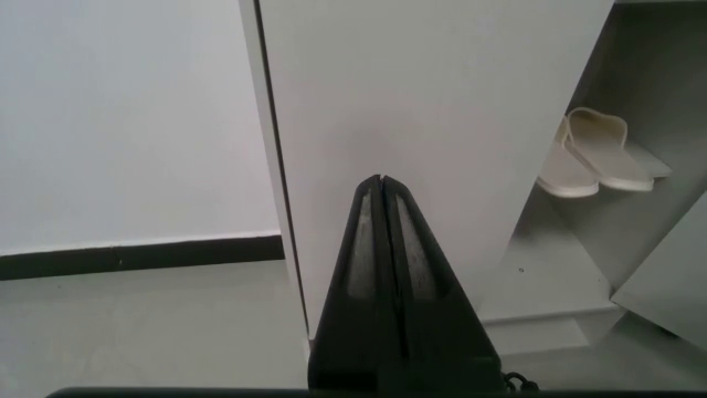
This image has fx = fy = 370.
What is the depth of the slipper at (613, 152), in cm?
46.8
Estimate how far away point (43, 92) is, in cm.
51.3
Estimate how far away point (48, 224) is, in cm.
67.1
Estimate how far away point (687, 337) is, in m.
0.49
